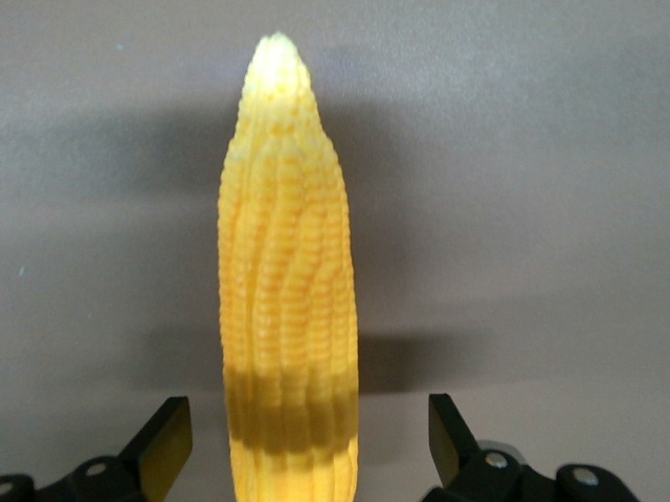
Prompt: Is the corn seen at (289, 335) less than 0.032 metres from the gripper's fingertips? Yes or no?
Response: no

